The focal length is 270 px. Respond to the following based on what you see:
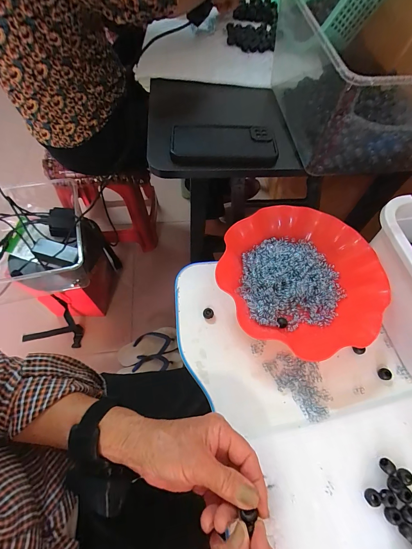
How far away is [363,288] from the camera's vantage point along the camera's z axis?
0.379m

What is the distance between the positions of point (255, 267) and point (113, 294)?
0.871 meters

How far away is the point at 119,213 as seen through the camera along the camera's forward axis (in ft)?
4.547

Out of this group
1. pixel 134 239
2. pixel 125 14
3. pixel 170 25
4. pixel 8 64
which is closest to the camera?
pixel 125 14

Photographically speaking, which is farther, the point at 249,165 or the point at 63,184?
the point at 63,184

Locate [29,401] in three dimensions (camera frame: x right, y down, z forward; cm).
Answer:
(-19.3, 13.9, 29.1)

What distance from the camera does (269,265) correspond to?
0.404 metres

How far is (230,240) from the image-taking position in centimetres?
39.9

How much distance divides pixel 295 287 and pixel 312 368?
11.4cm

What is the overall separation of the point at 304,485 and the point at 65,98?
85.0 cm

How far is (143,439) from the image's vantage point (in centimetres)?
25.5

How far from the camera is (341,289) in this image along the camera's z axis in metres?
0.403

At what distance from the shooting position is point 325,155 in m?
0.396

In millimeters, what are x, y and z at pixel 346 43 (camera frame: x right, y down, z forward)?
(289, -474, 547)

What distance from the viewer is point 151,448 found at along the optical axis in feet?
0.812

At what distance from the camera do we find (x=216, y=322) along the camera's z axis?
1.292ft

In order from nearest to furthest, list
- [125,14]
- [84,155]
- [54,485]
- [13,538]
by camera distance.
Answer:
[13,538]
[54,485]
[125,14]
[84,155]

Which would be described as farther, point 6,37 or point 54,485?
point 6,37

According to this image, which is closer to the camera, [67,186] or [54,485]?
[54,485]

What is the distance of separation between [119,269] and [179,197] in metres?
0.473

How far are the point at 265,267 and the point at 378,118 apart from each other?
28.8cm

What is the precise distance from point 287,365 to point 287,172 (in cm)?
28.8

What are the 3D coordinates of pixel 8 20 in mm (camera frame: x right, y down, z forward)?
(-376, -484, 507)
